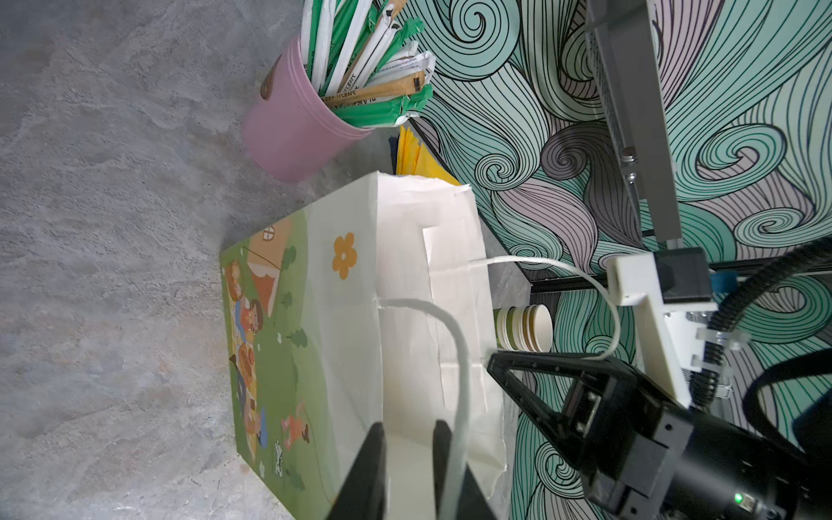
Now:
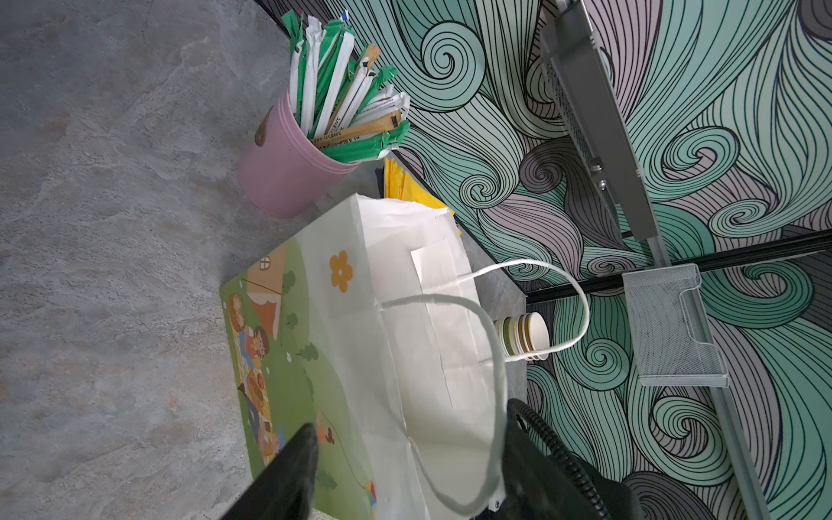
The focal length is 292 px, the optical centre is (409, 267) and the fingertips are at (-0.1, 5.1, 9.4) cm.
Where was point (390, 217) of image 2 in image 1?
[408, 194]
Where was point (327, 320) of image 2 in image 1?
[321, 307]
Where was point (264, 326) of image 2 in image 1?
[260, 300]
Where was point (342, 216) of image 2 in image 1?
[358, 194]
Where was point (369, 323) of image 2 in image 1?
[364, 318]
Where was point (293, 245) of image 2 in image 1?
[299, 218]
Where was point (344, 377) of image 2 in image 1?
[328, 373]
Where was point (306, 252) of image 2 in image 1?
[311, 228]
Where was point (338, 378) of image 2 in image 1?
[323, 373]
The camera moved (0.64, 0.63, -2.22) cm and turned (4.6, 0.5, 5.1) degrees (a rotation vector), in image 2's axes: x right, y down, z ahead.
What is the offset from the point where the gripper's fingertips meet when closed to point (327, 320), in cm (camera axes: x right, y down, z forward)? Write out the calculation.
In image 1: (321, 307)
Lens distortion: small, but non-square pixels can throw off triangulation
Depth ≈ 20.6 cm
Right of the camera ≈ -5.8 cm
Down from the camera ≈ 3.5 cm
From the fingertips = (right, down, depth) - fingertips = (-5.8, 3.5, 20.6) - (-0.1, 5.1, 9.4) = (-5.7, -1.6, 11.2) cm
Between the fingers? no
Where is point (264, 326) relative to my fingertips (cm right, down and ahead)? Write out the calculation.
In image 1: (260, 300)
Lens distortion: small, but non-square pixels can throw off triangulation
Depth ≈ 28.1 cm
Right of the camera ≈ -14.0 cm
Down from the camera ≈ 5.3 cm
From the fingertips = (right, down, depth) - fingertips = (-14.0, 5.3, 28.1) - (-0.1, 5.1, 9.4) = (-13.9, 0.2, 18.7) cm
Between the fingers? no
